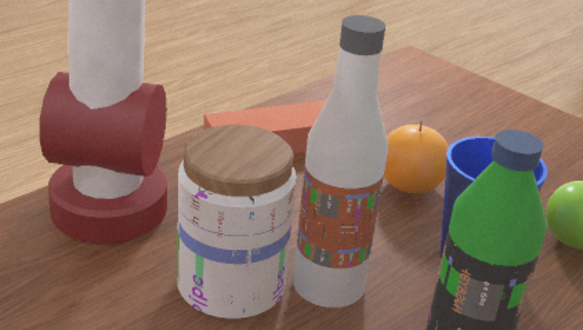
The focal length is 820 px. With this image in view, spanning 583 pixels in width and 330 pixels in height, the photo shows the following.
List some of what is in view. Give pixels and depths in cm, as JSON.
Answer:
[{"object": "jar", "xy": [234, 220], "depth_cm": 58.1}, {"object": "bottle", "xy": [343, 174], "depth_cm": 59.2}]

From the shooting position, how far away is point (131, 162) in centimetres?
66.5

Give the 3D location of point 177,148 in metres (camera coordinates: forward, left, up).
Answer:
(0.843, 0.118, 0.017)

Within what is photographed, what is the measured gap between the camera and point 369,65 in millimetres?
563

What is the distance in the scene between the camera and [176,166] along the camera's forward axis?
0.814 metres

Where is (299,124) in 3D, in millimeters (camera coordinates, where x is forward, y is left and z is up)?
(843, -7, 41)

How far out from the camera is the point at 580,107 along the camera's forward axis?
2.380m

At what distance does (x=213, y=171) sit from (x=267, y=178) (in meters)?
0.038

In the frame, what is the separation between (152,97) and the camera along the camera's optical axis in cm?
66.8

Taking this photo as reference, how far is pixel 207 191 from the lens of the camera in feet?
1.902

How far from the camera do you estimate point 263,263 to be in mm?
610

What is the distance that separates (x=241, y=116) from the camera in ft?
2.780
